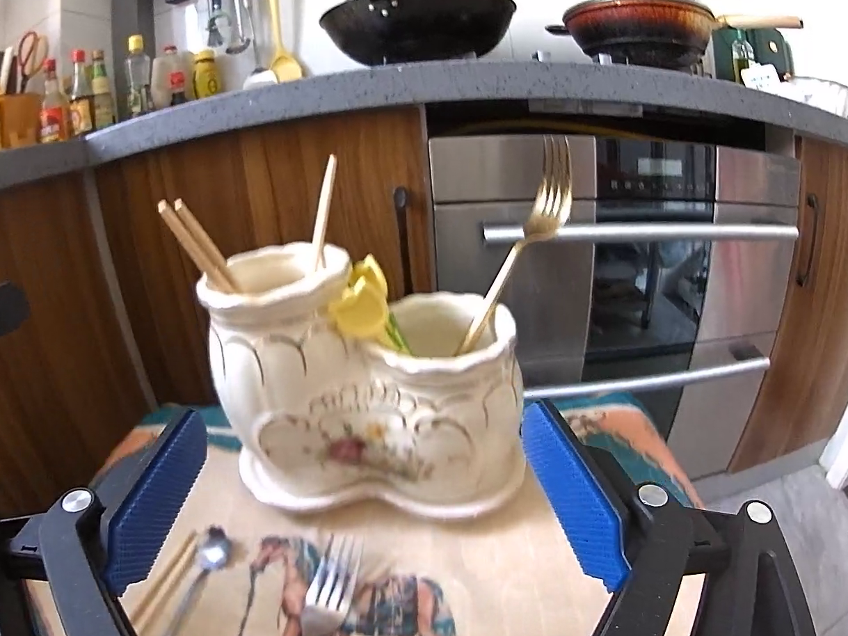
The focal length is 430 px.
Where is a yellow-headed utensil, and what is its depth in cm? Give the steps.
Location: (363, 299)
Endpoints: (331, 321), (387, 303)
Apparent size = √((387 - 331)² + (321 - 303)²) = 59 px
Actual size ≈ 2.8 cm
Depth = focal length · actual size / apparent size = 430 · 2.8 / 59 = 20.4 cm
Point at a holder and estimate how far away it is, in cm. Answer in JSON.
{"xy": [366, 384], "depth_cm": 20.7}
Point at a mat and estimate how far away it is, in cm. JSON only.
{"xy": [506, 565], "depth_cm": 18.9}
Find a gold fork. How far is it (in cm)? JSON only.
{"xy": [513, 257], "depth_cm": 22.6}
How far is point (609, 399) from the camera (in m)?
0.306
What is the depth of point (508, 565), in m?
0.189
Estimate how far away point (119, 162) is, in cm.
50.2
